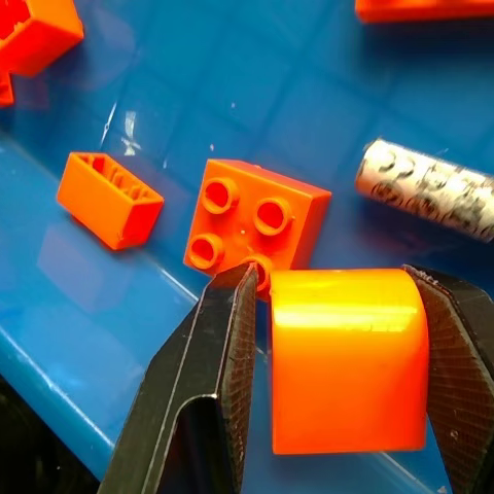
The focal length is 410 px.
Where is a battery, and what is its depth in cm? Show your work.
Location: (468, 201)
Edges: (458, 230), (478, 172)
Size in the image = √((478 - 458)² + (230 - 172)²) = 61 px
Physical size ≈ 1.5 cm
Depth = focal length · physical size / size in the image = 410 · 1.5 / 61 = 10.1 cm
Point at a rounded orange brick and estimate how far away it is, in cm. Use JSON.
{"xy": [350, 361], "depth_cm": 8.2}
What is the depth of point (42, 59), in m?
0.153
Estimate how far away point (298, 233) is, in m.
0.110
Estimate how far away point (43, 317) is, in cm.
10.8
